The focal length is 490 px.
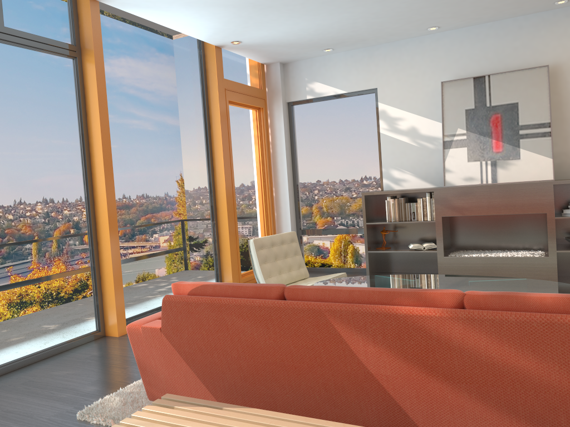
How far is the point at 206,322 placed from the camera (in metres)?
2.33

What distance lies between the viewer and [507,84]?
589cm

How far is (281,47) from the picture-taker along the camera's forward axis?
6529mm

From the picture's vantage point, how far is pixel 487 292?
1.85 metres

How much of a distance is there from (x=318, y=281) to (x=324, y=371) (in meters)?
2.51

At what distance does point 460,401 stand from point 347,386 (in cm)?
45

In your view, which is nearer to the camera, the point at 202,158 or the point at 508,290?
the point at 508,290

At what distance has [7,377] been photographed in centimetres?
375

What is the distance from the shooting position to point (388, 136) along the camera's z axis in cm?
676

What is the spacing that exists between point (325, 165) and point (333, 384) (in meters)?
5.39

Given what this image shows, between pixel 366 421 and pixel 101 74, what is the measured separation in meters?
3.89

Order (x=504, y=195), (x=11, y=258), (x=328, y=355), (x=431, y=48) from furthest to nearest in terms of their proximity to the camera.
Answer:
(x=431, y=48), (x=504, y=195), (x=11, y=258), (x=328, y=355)

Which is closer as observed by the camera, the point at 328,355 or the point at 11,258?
the point at 328,355

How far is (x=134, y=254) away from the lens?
513 centimetres

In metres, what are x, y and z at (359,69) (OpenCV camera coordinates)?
(1.03, -1.95, 6.87)

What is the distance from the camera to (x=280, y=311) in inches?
83.7

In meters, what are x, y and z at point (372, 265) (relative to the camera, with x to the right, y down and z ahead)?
(1.13, 0.73, 6.42)

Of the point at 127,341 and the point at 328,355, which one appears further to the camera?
the point at 127,341

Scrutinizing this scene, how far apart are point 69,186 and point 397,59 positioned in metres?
4.45

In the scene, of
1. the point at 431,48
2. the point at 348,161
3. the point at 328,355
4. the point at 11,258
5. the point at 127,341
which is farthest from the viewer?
the point at 348,161

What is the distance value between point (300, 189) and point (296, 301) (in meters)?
5.45

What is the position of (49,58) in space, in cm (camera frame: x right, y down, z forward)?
(-206, -133, 433)

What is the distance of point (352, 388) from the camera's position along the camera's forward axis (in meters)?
2.07
